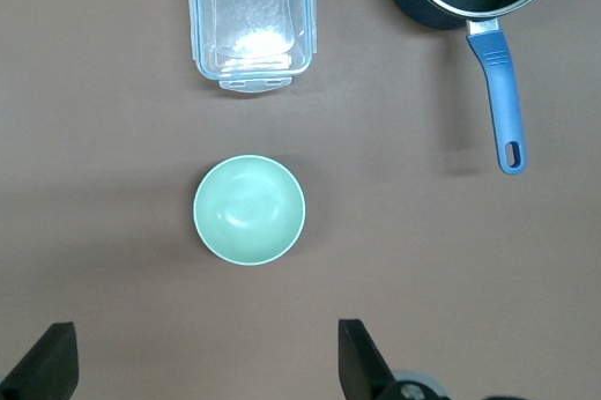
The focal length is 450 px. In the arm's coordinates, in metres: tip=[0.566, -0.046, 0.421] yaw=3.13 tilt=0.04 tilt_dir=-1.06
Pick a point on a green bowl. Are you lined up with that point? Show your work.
Green bowl: pixel (249, 201)
Spot straight below the gripper: (233, 187)
Gap right in the picture ≈ 0.020 m
Gap up in the picture ≈ -0.019 m
Picture right, in the arm's axes = (cos(yaw), sin(yaw)) = (cos(3.13), sin(3.13)) = (-1.000, 0.012)
Picture up, in the arm's axes = (-sin(yaw), cos(yaw)) = (-0.012, -1.000)
Move = gap right · picture right + gap up · picture up = 0.020 · (-1.000, 0.012) + (-0.019) · (-0.012, -1.000) = (-0.020, 0.019) m
Target = tip + move = (0.566, -0.046) + (-0.020, 0.019) = (0.546, -0.027) m
Length of the move = √((-0.020)² + 0.019²) = 0.028 m
Lined up (within 0.02 m)? 0.028 ≥ 0.02, so no
